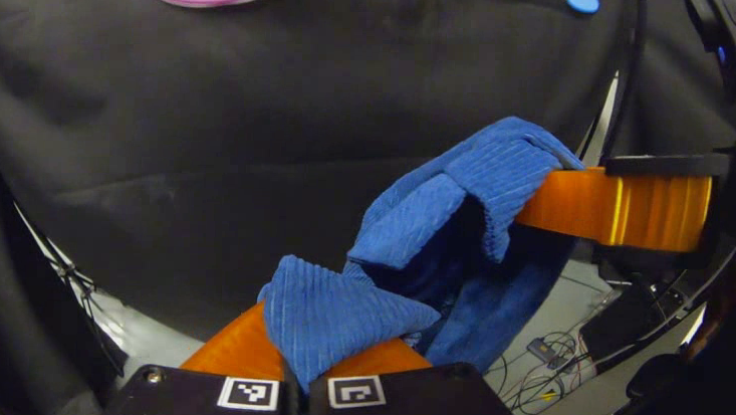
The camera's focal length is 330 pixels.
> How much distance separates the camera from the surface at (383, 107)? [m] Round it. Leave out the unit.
0.50
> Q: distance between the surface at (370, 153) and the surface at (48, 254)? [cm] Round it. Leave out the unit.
77
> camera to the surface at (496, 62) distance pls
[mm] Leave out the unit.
509
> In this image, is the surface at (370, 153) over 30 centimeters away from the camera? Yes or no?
yes
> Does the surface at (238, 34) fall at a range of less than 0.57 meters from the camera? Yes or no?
yes
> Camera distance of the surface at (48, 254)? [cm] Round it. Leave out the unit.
46
